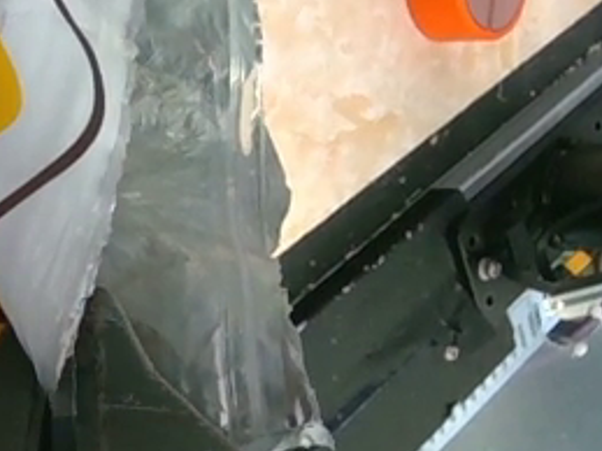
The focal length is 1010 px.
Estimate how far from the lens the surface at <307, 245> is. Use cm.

About 52.8cm.

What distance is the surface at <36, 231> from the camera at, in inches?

I'd say 4.6in.

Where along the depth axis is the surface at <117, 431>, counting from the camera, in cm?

Approximately 9.1cm.

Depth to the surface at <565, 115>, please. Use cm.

About 66.1cm.

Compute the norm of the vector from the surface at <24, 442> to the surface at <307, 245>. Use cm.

The distance is about 44.3cm.

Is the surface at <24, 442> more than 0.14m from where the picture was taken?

No

